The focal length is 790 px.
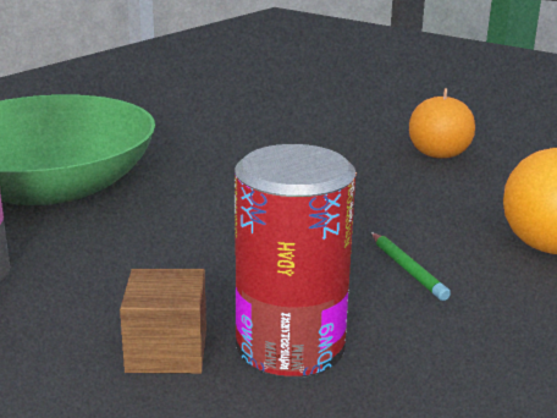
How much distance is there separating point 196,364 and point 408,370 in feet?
0.407

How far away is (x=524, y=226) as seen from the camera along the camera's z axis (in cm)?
57.8

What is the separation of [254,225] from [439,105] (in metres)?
0.374

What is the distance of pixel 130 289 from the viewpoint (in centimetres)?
46.0

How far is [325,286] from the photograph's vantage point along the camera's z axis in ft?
1.426

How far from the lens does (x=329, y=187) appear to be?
0.411m

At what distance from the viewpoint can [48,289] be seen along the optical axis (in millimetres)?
542

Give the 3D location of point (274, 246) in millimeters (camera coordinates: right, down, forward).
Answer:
(-2, 20, 420)

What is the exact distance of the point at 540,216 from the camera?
0.564 meters

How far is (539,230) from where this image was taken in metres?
0.569

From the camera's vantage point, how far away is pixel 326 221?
1.367ft

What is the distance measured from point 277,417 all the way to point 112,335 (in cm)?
12.6

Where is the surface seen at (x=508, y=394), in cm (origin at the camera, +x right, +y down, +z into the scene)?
(12.9, 10.4, 45.2)

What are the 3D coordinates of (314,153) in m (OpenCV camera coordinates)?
(0.020, -0.031, 0.447)

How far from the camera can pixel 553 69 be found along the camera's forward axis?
1.064m
